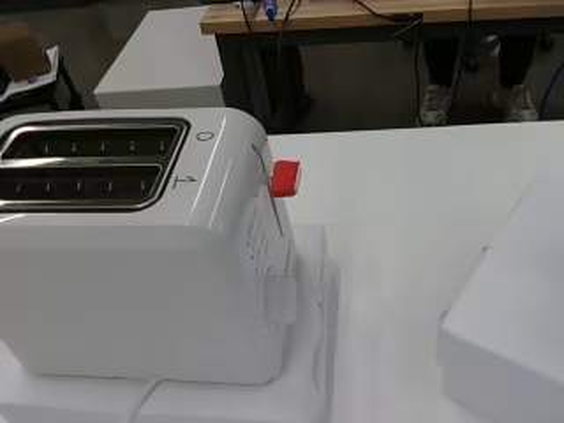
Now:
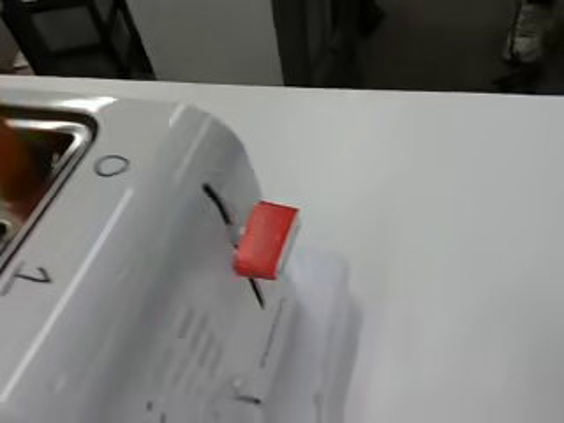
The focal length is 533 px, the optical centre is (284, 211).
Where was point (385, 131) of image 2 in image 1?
[332, 156]
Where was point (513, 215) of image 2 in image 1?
[423, 197]
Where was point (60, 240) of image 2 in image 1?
[190, 166]
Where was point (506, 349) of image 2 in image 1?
[428, 272]
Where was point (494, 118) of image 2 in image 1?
[404, 143]
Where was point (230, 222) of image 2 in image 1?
[265, 169]
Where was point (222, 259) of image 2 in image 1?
[262, 187]
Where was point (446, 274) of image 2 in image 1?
[385, 235]
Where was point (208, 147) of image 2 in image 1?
[251, 127]
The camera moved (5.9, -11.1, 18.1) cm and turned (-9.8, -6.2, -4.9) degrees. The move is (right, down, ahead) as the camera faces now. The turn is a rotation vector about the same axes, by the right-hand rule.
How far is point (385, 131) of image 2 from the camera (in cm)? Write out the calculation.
Match in image 1: (332, 156)
Lens distortion: small
Without the rotation = (332, 156) rotated by (9.8, 6.2, 4.9) degrees = (402, 67)
Parallax in y = 67 - 131 = -64 px
Pixels from centre = 67 - 211 = -144 px
Depth = (focal length · move down - pixels from centre · move ahead) / parallax = (533 · (-11.1) - (-144) · 18.1) / (-64) = (-5916.3 - (-2606.4)) / (-64) = -3309.9 / (-64) = 51.7 cm
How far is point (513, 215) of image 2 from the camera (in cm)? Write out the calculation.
Match in image 1: (423, 197)
Lens distortion: small
Without the rotation = (423, 197) rotated by (9.8, 6.2, 4.9) degrees = (495, 118)
Parallax in y = 118 - 215 = -97 px
Pixels from centre = 118 - 211 = -93 px
Depth = (focal length · move down - pixels from centre · move ahead) / parallax = (533 · (-11.1) - (-93) · 18.1) / (-97) = (-5916.3 - (-1683.3)) / (-97) = -4233 / (-97) = 43.6 cm
